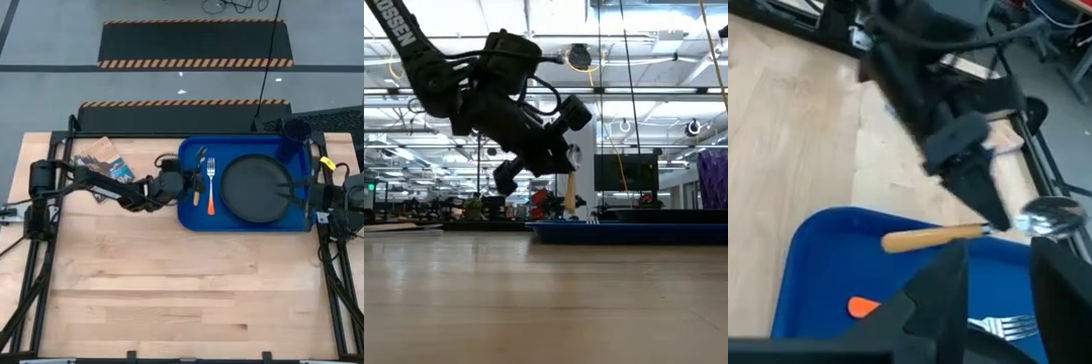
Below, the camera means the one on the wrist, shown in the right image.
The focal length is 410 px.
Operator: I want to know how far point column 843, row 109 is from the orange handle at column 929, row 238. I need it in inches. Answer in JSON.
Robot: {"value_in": 10.6}
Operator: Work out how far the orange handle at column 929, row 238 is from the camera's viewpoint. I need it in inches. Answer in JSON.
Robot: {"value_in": 16.8}
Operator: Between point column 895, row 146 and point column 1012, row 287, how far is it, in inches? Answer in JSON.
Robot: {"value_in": 9.9}
